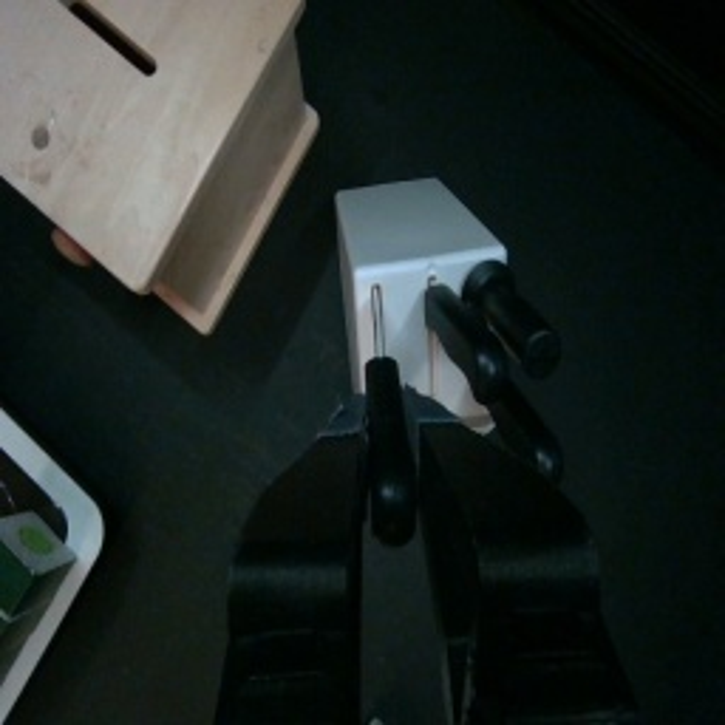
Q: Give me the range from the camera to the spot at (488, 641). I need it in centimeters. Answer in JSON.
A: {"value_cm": 7.3}
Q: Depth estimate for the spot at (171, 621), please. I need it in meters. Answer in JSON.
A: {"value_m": 0.307}
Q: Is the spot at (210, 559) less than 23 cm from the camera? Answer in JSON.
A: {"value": false}
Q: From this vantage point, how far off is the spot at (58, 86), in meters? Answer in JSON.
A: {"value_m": 0.222}
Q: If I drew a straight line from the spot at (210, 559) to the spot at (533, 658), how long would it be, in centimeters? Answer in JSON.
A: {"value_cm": 28.7}
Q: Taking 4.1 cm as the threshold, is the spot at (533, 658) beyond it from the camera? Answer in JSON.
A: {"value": true}
